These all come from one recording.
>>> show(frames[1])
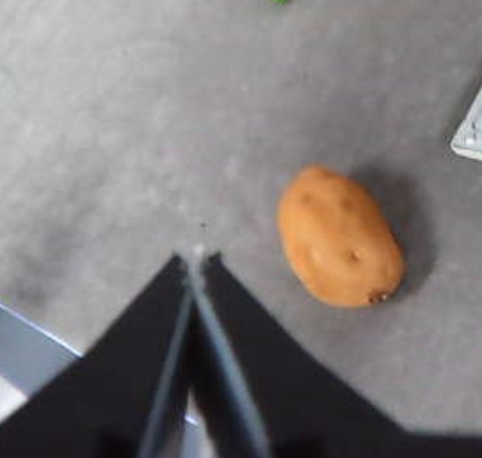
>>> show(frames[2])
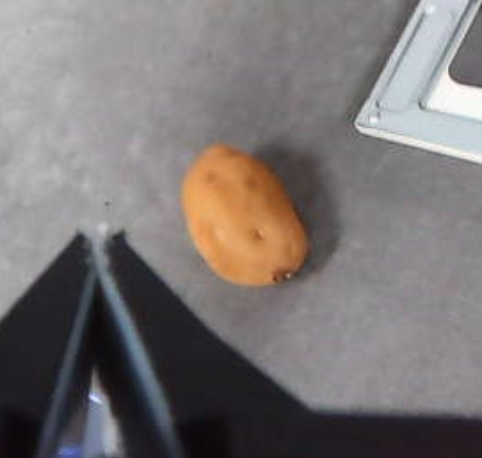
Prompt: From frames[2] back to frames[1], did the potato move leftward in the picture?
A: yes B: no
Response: B

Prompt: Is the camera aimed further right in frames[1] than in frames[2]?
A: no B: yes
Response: A

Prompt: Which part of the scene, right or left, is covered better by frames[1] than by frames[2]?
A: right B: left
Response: B

